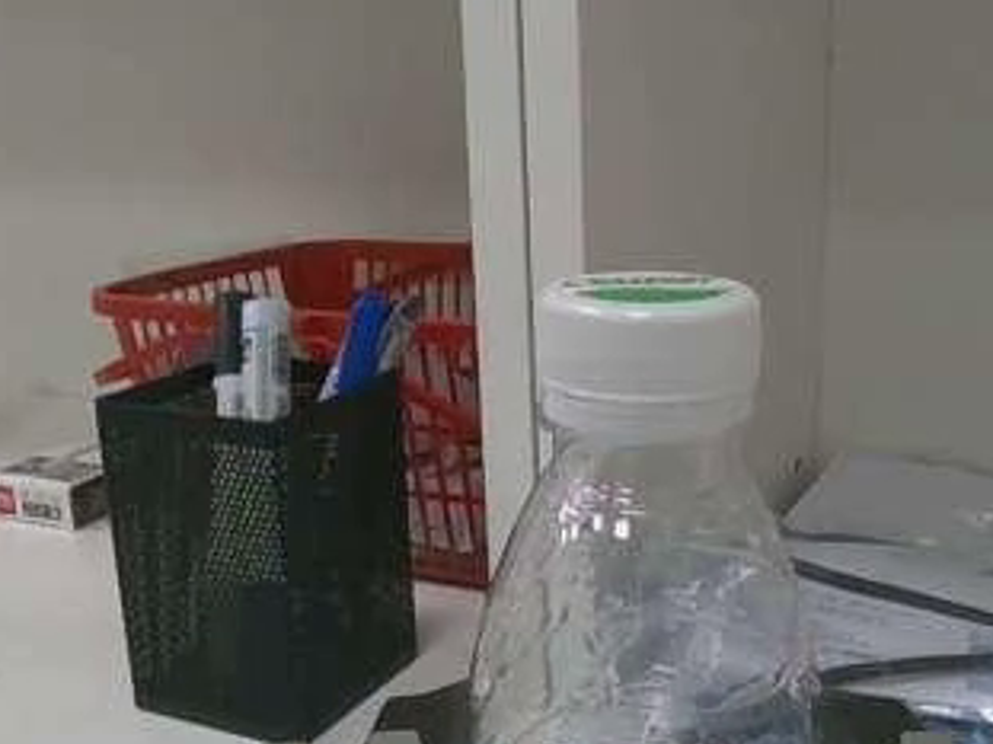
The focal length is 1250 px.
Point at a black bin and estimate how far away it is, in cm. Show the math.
Pixel: (257, 531)
Edge pixels: (116, 562), (406, 543)
Size in the image = √((406 - 116)² + (562 - 543)²) = 291 px
Actual size ≈ 9.6 cm
Depth = focal length · actual size / size in the image = 1250 · 9.6 / 291 = 41.2 cm
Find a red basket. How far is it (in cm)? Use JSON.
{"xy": [164, 314], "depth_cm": 52.3}
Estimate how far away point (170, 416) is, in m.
0.39
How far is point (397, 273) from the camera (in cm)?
67.3
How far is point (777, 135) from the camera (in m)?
0.51
